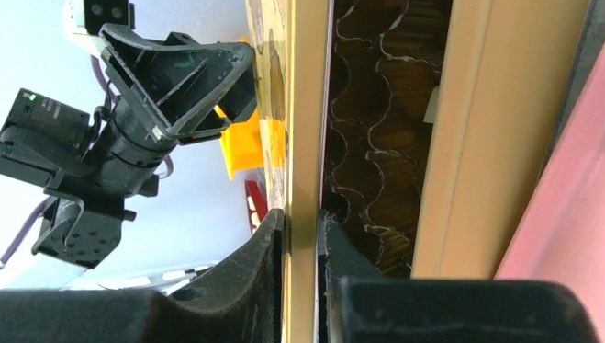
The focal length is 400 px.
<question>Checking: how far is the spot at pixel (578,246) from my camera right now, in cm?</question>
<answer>About 14.8 cm</answer>
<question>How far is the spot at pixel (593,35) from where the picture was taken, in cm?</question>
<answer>About 13.2 cm</answer>
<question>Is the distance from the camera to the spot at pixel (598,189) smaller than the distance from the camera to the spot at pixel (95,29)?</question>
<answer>Yes</answer>
